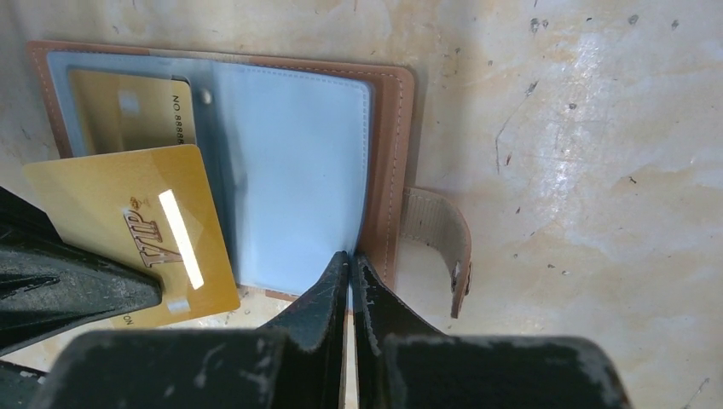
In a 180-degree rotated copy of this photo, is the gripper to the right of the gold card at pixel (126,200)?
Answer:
no
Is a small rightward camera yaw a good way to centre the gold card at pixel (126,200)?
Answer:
no
